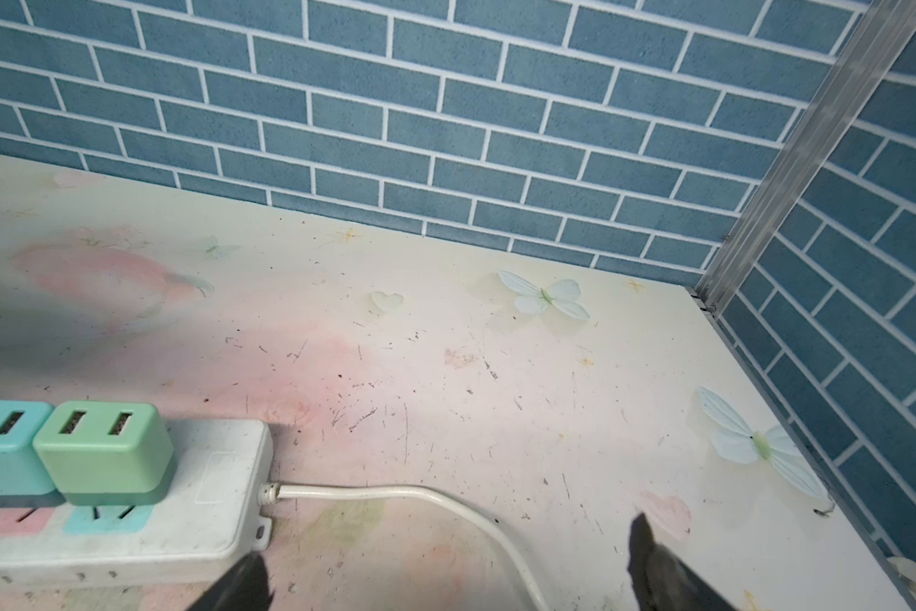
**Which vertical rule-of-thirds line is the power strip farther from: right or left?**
Right.

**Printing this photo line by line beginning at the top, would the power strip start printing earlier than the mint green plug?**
No.

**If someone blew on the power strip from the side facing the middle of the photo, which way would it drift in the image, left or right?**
Left.

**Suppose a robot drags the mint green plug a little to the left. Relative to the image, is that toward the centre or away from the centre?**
Away from the centre.

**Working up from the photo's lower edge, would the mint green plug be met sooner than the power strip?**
No.

